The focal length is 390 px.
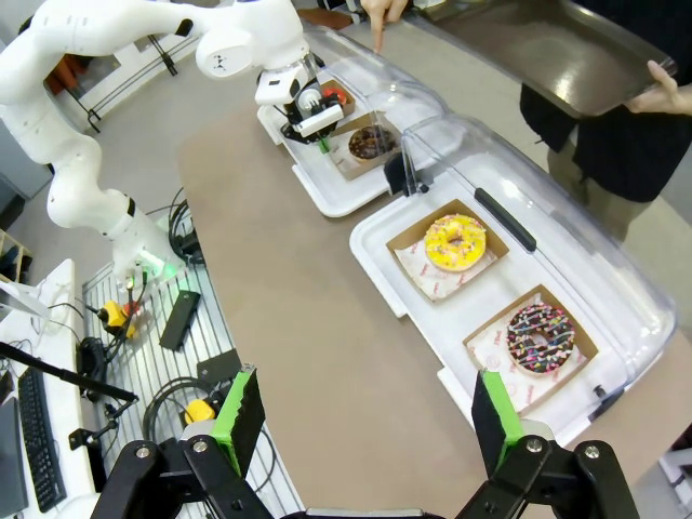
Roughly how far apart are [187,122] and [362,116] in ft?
7.70

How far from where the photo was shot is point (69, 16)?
1.249 ft

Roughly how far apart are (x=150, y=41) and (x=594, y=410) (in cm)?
430.0

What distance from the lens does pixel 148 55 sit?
10.576 feet

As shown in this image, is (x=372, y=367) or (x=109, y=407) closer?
(x=372, y=367)

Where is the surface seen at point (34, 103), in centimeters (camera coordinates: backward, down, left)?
(-50.8, -30.1, 57.4)

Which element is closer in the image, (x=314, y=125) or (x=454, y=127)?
(x=454, y=127)

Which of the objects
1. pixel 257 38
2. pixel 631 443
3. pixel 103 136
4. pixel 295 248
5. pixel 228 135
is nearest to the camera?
pixel 631 443

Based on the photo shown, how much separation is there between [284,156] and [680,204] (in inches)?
70.09

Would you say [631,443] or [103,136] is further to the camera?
[103,136]

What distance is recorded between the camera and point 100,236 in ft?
7.84

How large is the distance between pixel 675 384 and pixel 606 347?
0.14 meters

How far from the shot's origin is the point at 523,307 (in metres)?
0.50

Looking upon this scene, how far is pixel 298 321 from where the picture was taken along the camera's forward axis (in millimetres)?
625

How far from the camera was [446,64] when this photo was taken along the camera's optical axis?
87.39 inches

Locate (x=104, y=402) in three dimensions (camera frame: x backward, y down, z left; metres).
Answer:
(-0.813, 0.339, 0.607)

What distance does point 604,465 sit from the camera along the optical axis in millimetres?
81

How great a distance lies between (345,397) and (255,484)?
299mm

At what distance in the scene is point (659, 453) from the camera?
363 millimetres

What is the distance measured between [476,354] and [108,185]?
3.01 meters

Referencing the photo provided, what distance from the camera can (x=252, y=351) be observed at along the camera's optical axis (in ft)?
2.04

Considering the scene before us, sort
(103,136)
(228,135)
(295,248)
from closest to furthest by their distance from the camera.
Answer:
(295,248)
(228,135)
(103,136)

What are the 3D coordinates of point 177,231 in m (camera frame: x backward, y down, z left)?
(-1.005, -0.097, 0.461)
